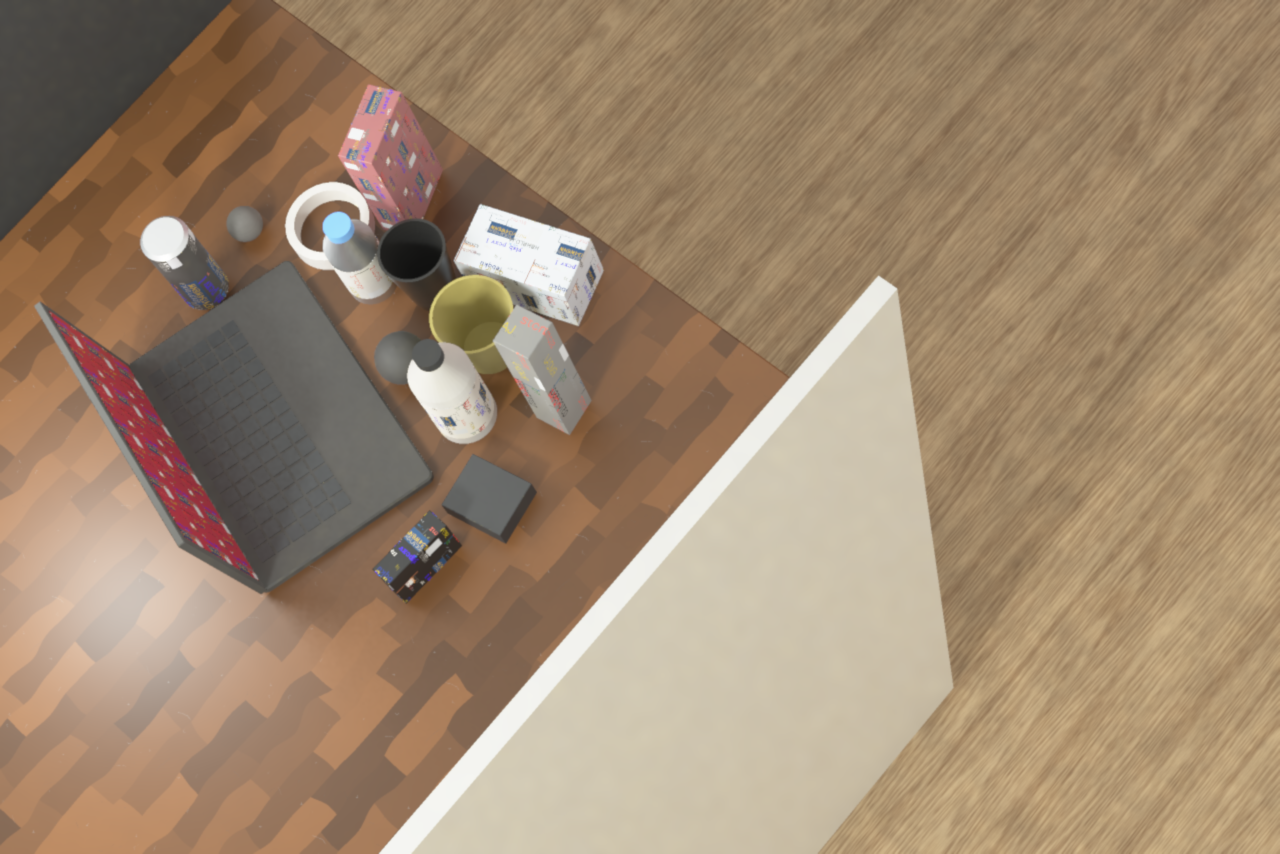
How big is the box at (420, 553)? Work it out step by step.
Real size ≈ 8.4 cm
Edge pixels: (389, 586), (447, 526)
Apparent size = √((447 - 389)² + (586 - 526)²) = 83 px
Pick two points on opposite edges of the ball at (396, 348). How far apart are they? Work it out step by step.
Real size ≈ 5.4 cm
Edge pixels: (388, 380), (401, 331)
Apparent size = √((401 - 388)² + (380 - 331)²) = 51 px
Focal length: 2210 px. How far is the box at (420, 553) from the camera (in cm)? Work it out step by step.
Distance = focal length · real size / apparent size = 2210 · 8.4 / 83 = 223.7 cm
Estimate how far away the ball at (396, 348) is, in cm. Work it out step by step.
Distance = focal length · real size / apparent size = 2210 · 5.4 / 51 = 234.0 cm
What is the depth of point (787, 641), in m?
2.24
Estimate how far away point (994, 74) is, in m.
3.41
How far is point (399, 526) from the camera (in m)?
2.30
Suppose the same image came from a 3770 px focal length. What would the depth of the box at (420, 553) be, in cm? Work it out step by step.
Distance = focal length · real size / apparent size = 3770 · 8.4 / 83 = 381.5 cm
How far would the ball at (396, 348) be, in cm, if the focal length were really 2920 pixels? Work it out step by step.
Distance = focal length · real size / apparent size = 2920 · 5.4 / 51 = 309.2 cm
